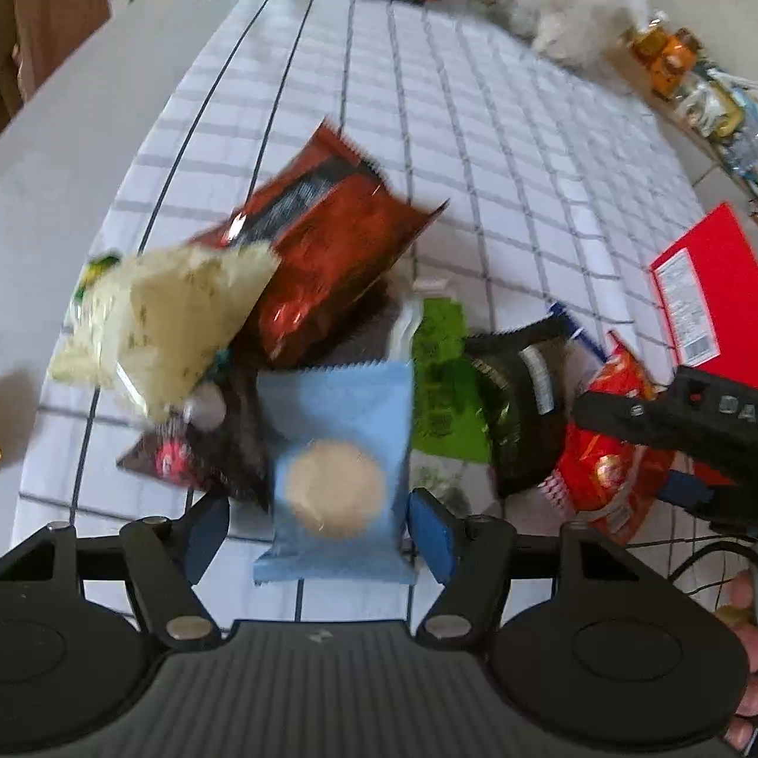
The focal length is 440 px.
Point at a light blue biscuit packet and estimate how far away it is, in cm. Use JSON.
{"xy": [336, 464], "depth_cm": 15.5}
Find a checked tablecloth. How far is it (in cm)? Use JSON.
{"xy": [442, 118], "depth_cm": 30.0}
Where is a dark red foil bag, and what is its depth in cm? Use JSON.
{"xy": [324, 252], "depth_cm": 16.7}
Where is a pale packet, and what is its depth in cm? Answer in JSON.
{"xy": [164, 324], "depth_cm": 14.0}
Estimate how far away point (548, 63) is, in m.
0.447
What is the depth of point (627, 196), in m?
0.346
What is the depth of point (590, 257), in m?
0.281
